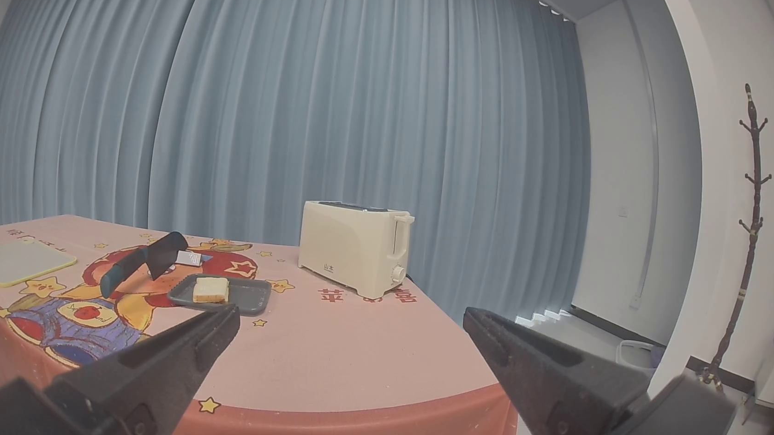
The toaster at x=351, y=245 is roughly 15.4 cm across.
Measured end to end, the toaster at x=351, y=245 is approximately 23.5 cm.
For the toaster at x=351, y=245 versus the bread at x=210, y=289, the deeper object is the toaster.
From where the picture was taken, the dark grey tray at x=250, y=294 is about 37.0 cm away.
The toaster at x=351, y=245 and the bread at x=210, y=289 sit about 25.1 cm from each other.
